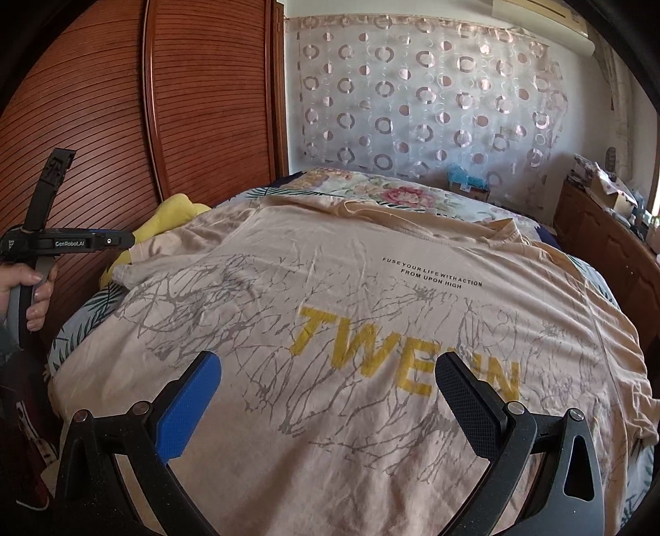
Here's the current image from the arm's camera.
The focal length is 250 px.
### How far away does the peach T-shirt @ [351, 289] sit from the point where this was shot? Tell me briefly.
Its depth is about 24.0 cm.

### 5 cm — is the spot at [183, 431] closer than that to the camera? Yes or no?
no

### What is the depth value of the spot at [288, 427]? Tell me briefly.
Roughly 13.8 cm.

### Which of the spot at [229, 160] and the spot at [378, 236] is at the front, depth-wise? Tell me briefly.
Should be the spot at [378, 236].

